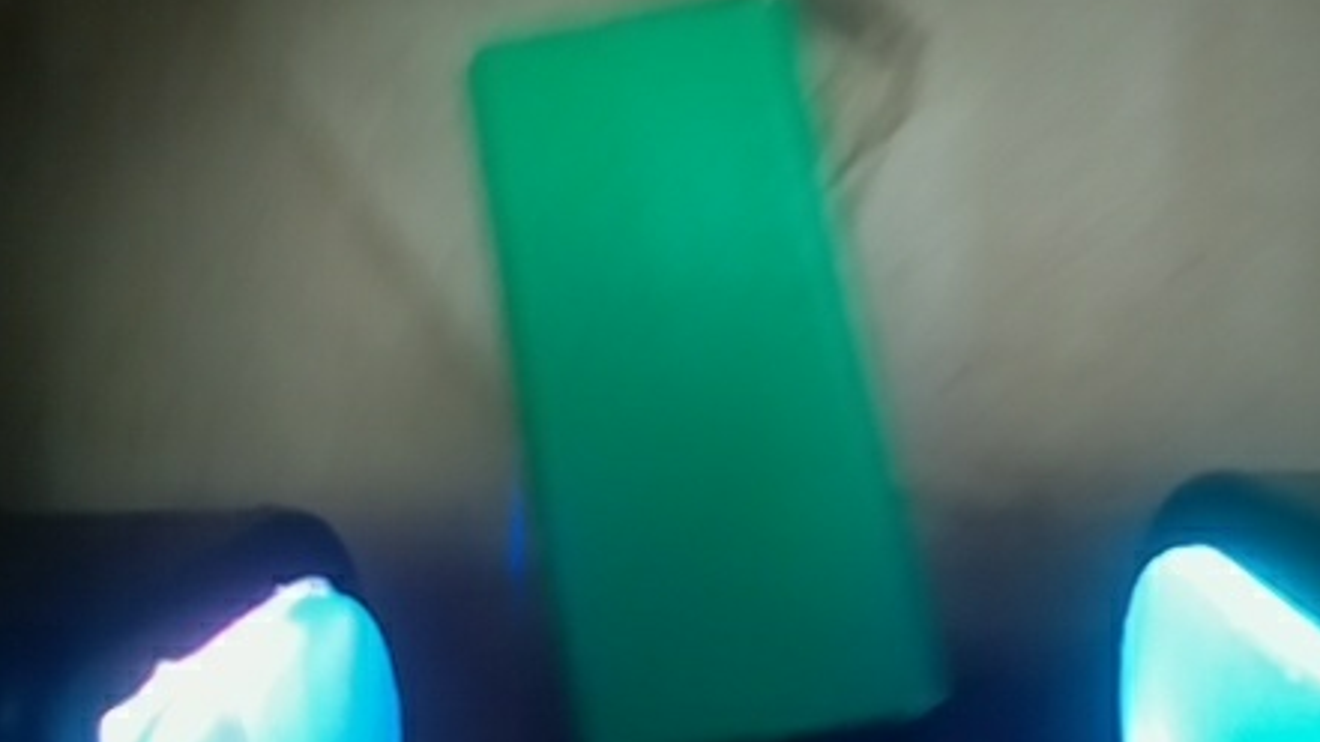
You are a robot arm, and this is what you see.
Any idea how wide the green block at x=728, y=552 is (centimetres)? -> Around 2.8 centimetres.
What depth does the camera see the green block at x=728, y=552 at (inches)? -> Around 3.1 inches.
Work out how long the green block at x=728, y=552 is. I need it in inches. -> Around 2.3 inches.
